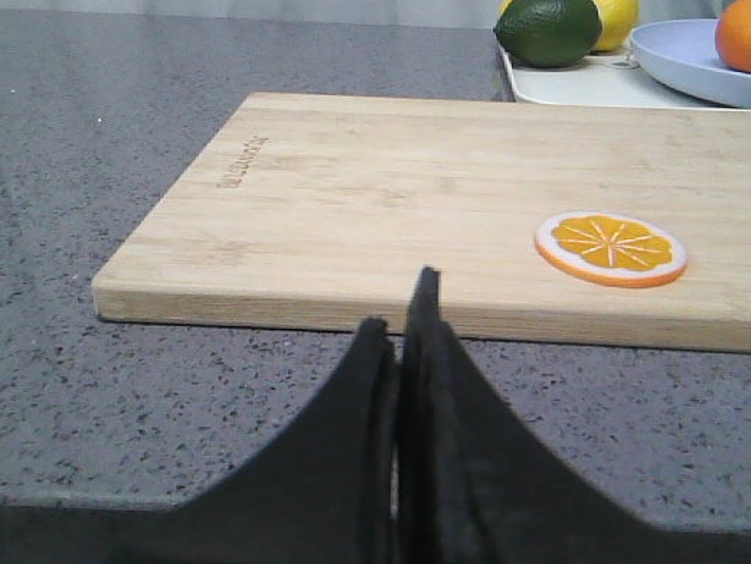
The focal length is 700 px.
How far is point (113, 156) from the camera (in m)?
0.405
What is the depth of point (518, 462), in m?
0.076
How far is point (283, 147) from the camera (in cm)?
37.9
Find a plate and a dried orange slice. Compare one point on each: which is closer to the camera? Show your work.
Plate: pixel (681, 65), depth ≈ 50.4 cm
Dried orange slice: pixel (601, 248), depth ≈ 27.8 cm
Depths: 27.8 < 50.4
Answer: dried orange slice
